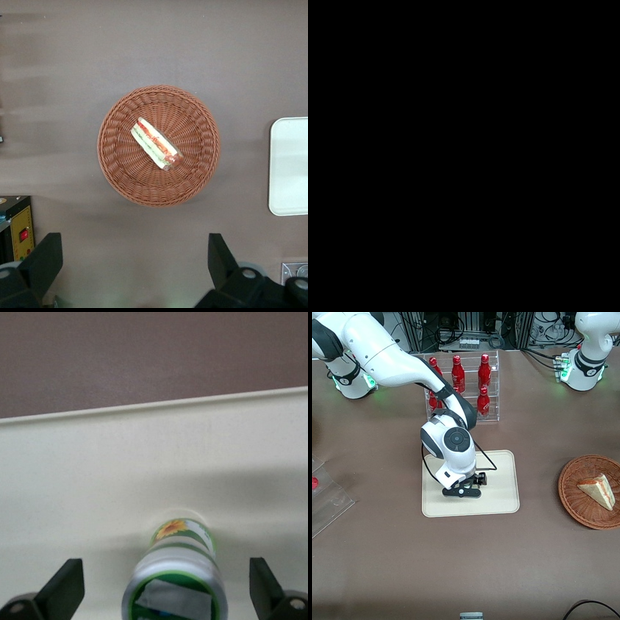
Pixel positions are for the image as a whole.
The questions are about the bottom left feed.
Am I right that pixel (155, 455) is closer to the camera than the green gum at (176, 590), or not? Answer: nope
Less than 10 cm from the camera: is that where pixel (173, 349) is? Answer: nope
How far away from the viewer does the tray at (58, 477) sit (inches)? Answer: 9.2 in
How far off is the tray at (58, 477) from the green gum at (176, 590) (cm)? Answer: 13.9 cm
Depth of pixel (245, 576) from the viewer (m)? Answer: 0.220 m
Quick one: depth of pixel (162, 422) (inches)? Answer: 8.6 in
